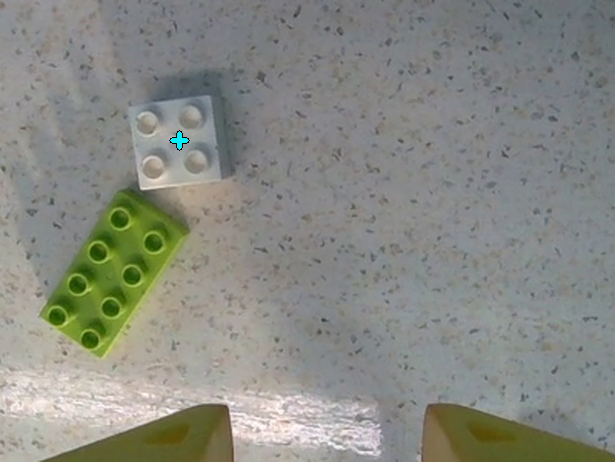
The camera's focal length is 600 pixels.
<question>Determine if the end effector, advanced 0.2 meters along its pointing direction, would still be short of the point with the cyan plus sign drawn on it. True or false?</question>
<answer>false</answer>
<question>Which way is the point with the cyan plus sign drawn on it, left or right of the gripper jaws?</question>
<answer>left</answer>
